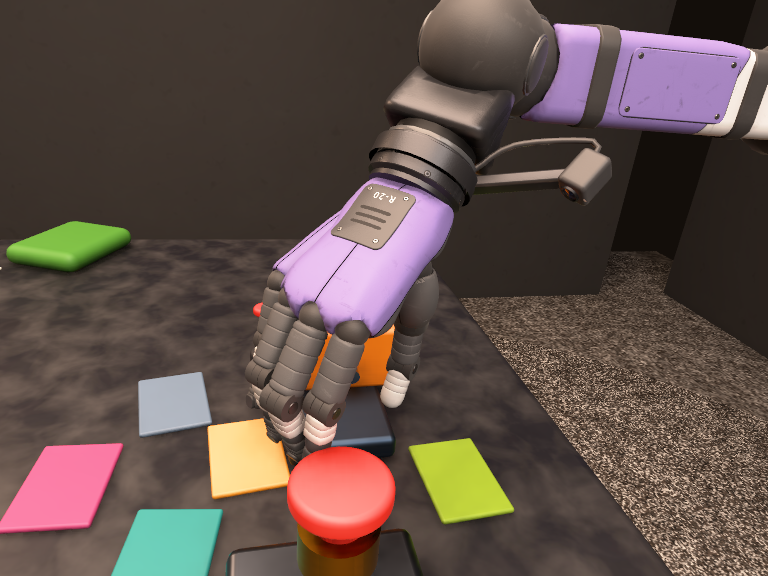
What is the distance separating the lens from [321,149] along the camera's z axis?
2.147 meters

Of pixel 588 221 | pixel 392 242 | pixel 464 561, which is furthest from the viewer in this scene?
pixel 588 221

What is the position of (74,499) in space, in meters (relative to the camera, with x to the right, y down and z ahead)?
(-0.224, 0.153, 0.393)

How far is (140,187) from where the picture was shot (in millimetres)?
2059

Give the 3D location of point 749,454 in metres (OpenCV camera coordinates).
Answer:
(1.132, 0.516, 1.685)

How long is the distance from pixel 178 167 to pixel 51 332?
5.217 feet

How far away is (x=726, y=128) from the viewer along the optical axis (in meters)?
0.414

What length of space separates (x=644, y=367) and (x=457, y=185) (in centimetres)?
209.5

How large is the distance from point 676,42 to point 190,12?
1876 mm

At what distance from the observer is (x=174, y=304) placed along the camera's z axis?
69.0cm

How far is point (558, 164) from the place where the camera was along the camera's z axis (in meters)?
2.398

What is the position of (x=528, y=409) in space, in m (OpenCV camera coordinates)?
(0.144, 0.121, 0.544)

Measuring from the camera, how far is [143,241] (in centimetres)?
88.1

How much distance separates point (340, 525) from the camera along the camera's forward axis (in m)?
0.239

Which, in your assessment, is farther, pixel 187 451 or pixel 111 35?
pixel 111 35

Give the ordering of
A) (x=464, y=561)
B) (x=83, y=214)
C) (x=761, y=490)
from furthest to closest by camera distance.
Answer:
1. (x=83, y=214)
2. (x=761, y=490)
3. (x=464, y=561)

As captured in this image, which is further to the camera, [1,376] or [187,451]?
[1,376]

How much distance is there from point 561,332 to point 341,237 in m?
2.205

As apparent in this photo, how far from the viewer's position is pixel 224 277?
2.549ft

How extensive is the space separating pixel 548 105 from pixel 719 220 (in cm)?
253.5

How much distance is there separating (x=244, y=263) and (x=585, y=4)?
6.456 ft

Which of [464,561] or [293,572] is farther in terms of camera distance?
[464,561]

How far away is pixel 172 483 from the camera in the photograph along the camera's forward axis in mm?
420
